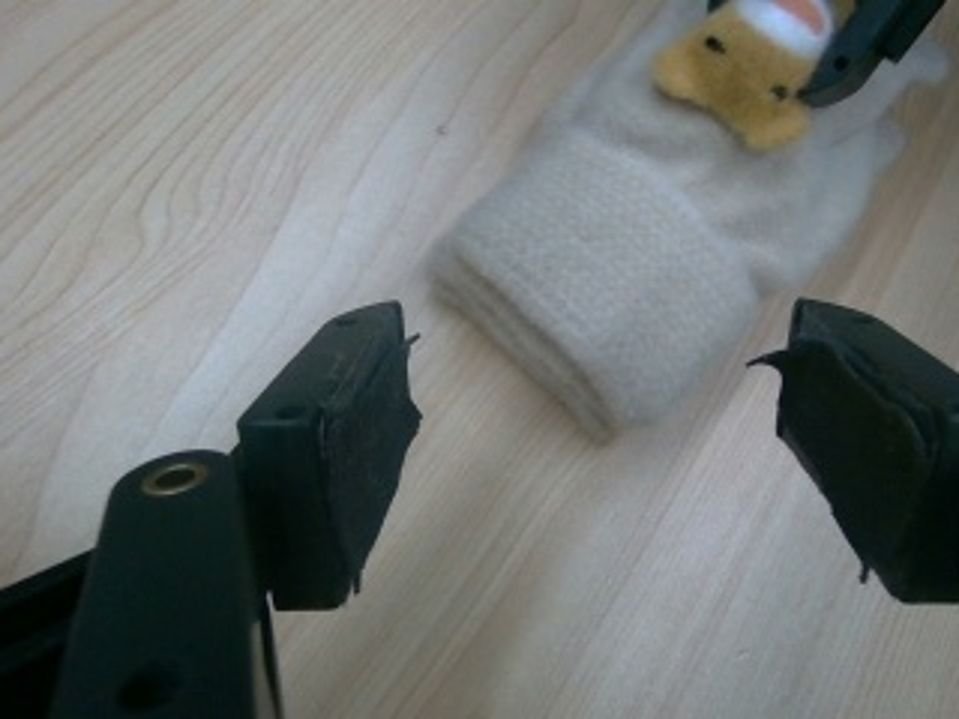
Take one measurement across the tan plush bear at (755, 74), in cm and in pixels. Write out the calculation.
Real size ~ 3.8 cm
Edge pixels: (654, 74), (810, 74)
Size in the image = 810 - 654 = 156 px
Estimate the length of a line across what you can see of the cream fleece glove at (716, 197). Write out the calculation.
Real size ~ 8.5 cm
Edge pixels: (589, 78), (806, 281)
Size in the image = sqrt((806 - 589)**2 + (281 - 78)**2) = 297 px
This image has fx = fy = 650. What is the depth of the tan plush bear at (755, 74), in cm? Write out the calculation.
Depth = focal length * real size / size in the image = 650 * 3.8 / 156 = 15.8 cm
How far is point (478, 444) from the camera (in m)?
0.177
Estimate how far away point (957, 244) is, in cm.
23.3
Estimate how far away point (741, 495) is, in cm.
18.5
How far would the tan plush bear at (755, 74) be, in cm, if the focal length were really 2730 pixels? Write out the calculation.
Depth = focal length * real size / size in the image = 2730 * 3.8 / 156 = 66.5 cm
